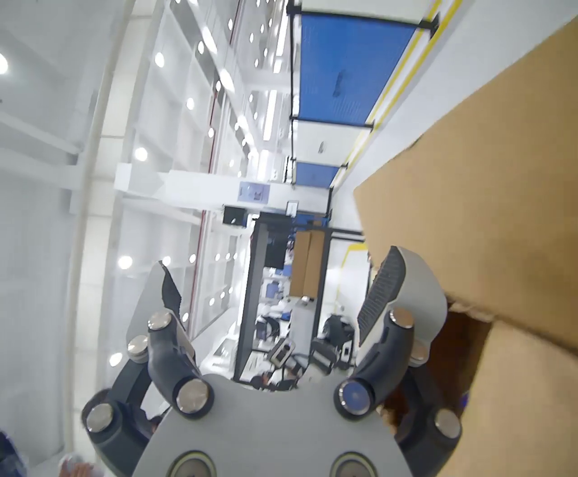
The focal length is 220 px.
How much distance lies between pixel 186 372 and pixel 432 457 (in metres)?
0.08

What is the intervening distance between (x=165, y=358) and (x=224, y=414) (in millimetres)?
25

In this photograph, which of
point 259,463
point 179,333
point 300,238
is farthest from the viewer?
point 300,238

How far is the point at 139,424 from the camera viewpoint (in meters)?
0.07

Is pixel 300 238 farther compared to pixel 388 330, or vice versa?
pixel 300 238

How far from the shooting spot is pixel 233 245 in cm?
644.5

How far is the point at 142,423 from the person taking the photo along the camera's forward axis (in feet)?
0.22

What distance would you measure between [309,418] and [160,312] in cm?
6.4

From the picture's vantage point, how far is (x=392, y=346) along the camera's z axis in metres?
0.07

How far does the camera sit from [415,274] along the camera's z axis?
85 millimetres

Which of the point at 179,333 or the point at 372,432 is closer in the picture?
the point at 372,432

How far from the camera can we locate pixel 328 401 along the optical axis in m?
0.06

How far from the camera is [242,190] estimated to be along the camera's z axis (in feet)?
12.63

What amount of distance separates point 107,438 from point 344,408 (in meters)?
0.07

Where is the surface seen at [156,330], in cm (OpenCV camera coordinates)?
(-4.7, 3.4, 7.8)

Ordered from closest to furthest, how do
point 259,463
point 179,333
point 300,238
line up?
point 259,463 < point 179,333 < point 300,238

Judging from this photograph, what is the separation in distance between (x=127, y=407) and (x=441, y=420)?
0.10 meters

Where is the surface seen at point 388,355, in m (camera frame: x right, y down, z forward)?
(0.032, 0.038, 0.069)

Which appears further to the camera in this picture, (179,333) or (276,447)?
(179,333)

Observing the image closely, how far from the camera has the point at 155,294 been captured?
9.6 centimetres

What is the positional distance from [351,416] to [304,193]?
374.7 cm

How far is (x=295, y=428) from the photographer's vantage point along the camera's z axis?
0.199ft

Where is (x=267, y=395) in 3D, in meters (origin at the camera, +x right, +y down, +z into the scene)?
(-0.006, 0.046, 0.063)
